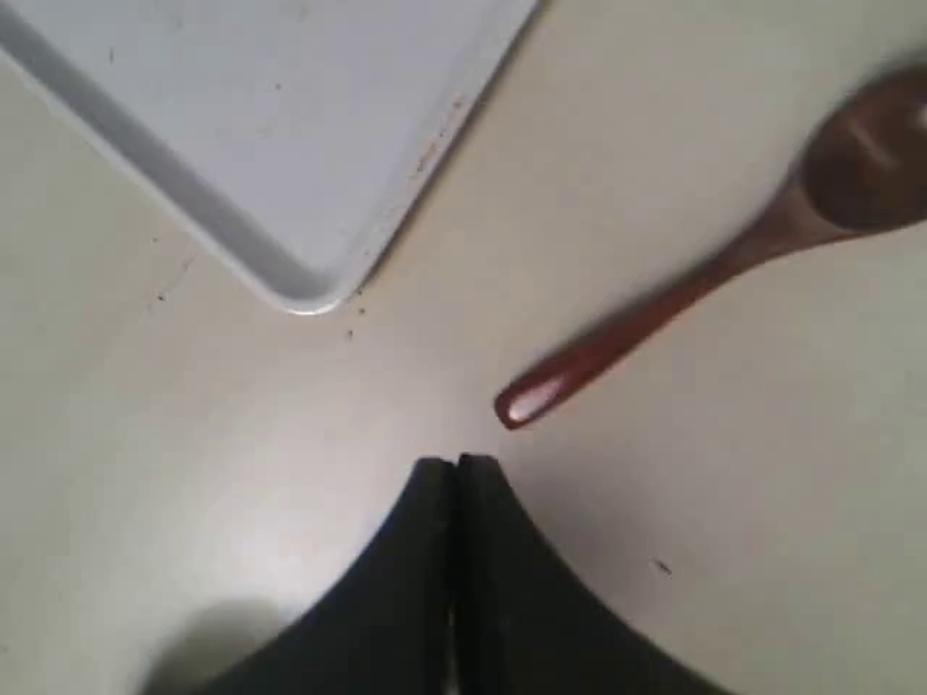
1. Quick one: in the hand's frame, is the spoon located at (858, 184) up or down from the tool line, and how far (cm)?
Up: 3.4cm
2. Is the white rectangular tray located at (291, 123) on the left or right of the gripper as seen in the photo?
Left
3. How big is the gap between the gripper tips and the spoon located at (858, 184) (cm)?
Around 16.7cm
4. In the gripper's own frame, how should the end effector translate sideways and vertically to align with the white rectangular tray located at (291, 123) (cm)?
Left: 6.5cm, up: 4.4cm
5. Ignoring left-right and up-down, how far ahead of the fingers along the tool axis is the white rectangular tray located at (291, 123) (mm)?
Around 195mm
